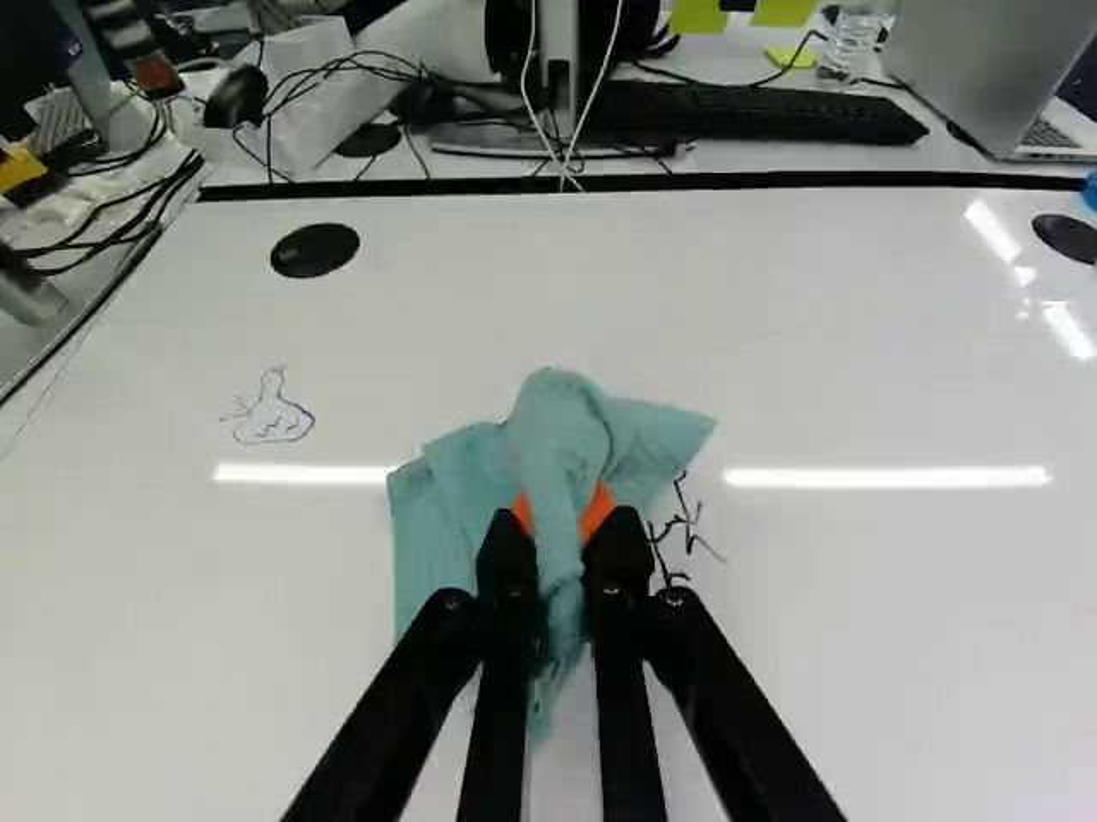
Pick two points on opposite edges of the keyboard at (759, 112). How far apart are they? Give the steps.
True size: about 41.1 cm
Edges: (594, 107), (913, 118)
Size in the image = sqrt((913 - 594)^2 + (118 - 107)^2) = 319 px
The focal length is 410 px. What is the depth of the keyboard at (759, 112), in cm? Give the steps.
Distance = focal length * true size / size in the image = 410 * 41.1 / 319 = 52.8 cm
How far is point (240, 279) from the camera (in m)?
0.405
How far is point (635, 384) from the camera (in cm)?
33.3
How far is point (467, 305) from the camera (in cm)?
38.1
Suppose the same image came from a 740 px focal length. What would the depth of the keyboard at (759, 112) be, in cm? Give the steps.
Distance = focal length * true size / size in the image = 740 * 41.1 / 319 = 95.3 cm
